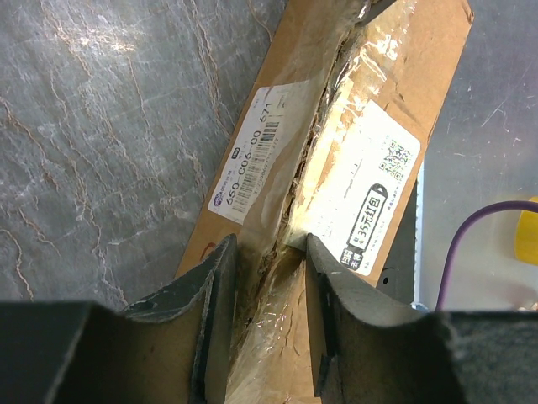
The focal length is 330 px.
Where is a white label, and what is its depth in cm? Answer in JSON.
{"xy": [273, 117], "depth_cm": 15.4}
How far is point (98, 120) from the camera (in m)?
0.152
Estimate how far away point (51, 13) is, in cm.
13.6
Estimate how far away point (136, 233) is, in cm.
16.9
